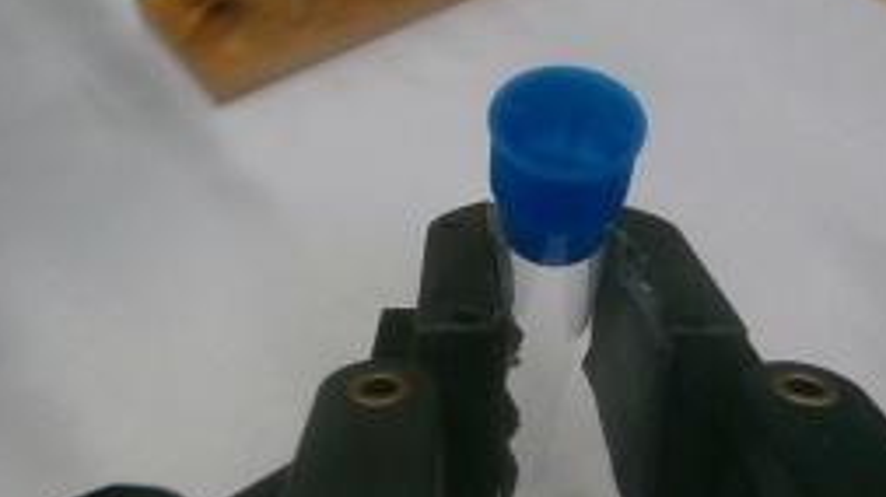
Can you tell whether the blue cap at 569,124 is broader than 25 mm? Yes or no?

No

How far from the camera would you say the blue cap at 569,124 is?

69 mm

